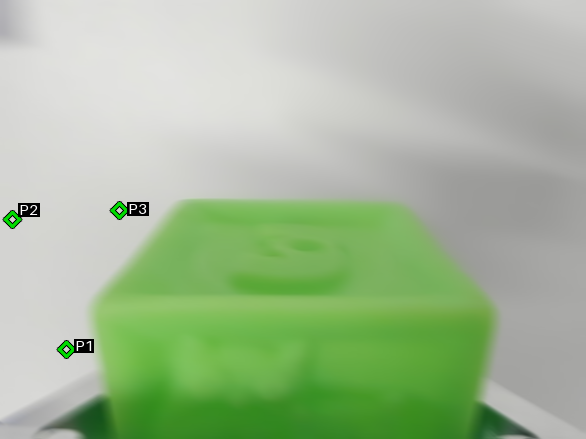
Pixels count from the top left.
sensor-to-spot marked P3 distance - 263 mm
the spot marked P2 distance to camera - 265 mm
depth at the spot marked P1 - 288 mm
